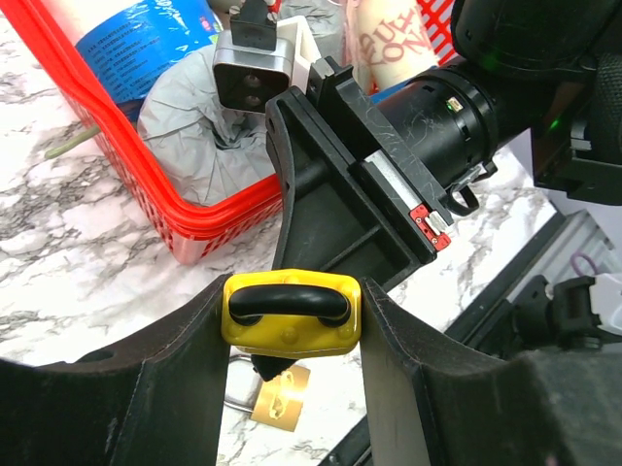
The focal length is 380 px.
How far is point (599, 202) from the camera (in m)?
0.20
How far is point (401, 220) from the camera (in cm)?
15.6
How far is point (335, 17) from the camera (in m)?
0.38
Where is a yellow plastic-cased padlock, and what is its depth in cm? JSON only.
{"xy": [293, 337], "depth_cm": 11.2}
